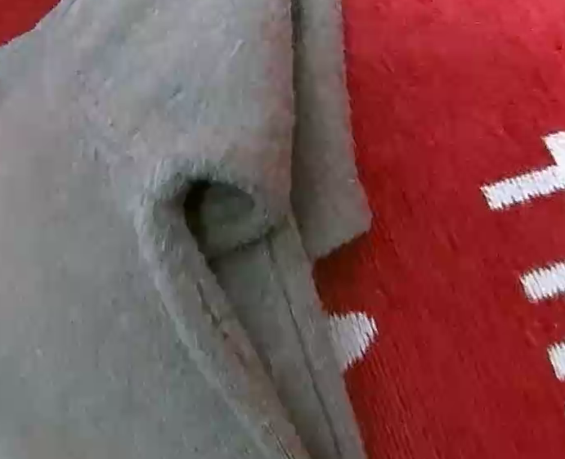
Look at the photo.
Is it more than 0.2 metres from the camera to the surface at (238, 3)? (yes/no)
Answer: no
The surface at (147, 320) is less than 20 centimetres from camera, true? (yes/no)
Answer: yes
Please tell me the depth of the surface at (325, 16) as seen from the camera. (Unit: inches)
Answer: approx. 6.2 inches
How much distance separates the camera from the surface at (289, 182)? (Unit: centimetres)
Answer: approx. 13.3 centimetres
